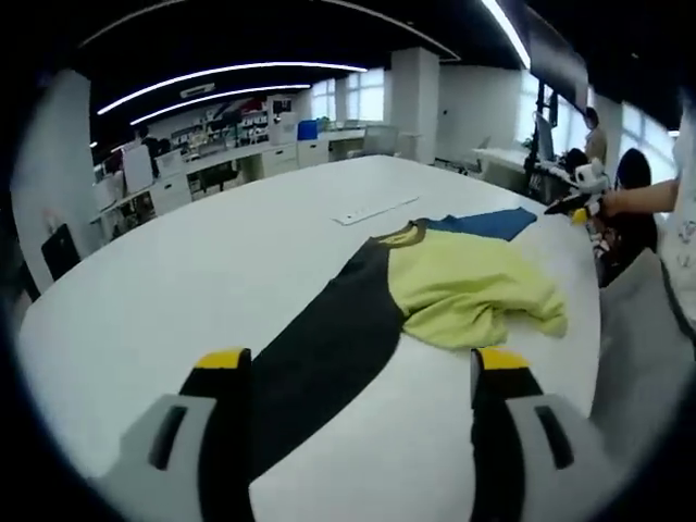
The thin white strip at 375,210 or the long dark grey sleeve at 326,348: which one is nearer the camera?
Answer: long dark grey sleeve
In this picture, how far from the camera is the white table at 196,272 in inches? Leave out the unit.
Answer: 14.7
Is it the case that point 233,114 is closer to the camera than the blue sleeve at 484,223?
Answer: No.
